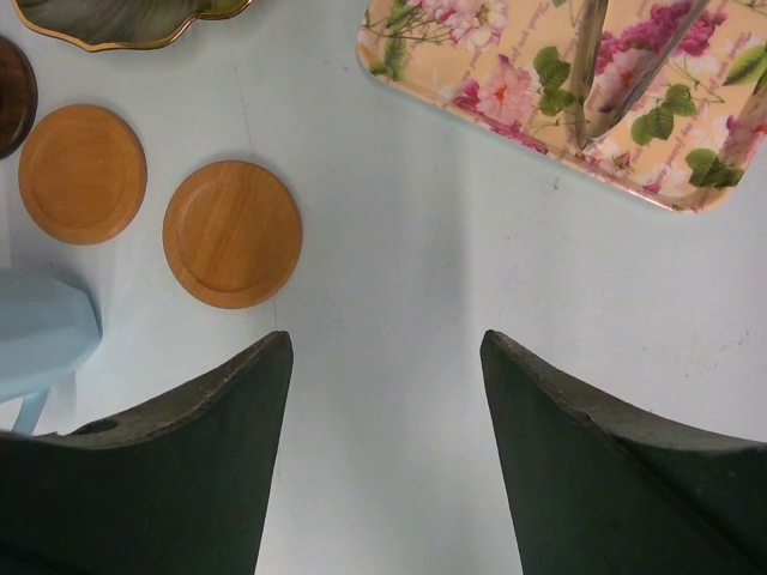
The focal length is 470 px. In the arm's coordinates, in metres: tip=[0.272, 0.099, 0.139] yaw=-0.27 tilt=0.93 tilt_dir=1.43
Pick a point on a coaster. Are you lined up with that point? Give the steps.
Coaster: pixel (233, 234)
Where the gripper would land, going straight down: (426, 325)
Gap right in the picture ≈ -0.115 m
Gap up in the picture ≈ 0.055 m
Picture right, in the arm's axes = (cos(yaw), sin(yaw)) = (cos(-0.27), sin(-0.27)) = (0.964, -0.267)
Picture up, in the arm's axes = (-sin(yaw), cos(yaw)) = (0.267, 0.964)
Move = gap right * picture right + gap up * picture up = -0.115 * (0.964, -0.267) + 0.055 * (0.267, 0.964) = (-0.096, 0.084) m
Goal = tip + move = (0.272, 0.099) + (-0.096, 0.084) = (0.176, 0.183) m
Length of the move = sqrt((-0.096)^2 + 0.084^2) = 0.128 m
Lined up (within 0.02 m)? 0.128 >= 0.02, so no
